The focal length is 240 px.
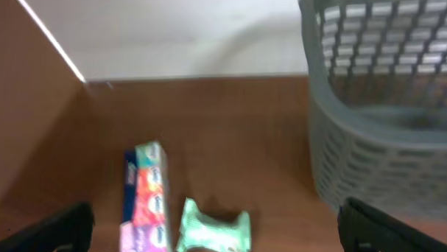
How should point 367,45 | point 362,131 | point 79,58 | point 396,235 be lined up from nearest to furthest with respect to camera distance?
1. point 396,235
2. point 362,131
3. point 367,45
4. point 79,58

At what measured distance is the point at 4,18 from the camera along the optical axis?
0.531m

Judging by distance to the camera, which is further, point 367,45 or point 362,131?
point 367,45

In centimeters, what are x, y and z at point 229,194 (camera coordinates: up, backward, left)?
(-13.2, -45.8, -1.1)

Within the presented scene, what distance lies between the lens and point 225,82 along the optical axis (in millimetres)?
666

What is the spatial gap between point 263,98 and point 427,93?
33.9 centimetres

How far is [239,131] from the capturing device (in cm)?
55.1

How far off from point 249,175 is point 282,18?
35.2 centimetres

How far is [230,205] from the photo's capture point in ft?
1.456

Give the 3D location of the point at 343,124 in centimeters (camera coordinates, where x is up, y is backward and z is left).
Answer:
(0.1, -19.5, -9.8)

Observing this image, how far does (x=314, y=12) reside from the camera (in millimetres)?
291

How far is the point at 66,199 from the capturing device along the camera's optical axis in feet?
1.636

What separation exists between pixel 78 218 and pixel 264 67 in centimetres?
61.6

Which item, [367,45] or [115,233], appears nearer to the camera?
[367,45]

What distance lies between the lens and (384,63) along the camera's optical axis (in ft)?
1.380

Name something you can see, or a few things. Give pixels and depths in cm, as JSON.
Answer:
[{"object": "colourful tissue pack", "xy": [143, 201], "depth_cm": 41.3}, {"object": "mint green packet", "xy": [213, 230], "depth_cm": 37.0}]

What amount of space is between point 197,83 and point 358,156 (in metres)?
0.518

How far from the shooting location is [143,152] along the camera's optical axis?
0.478m
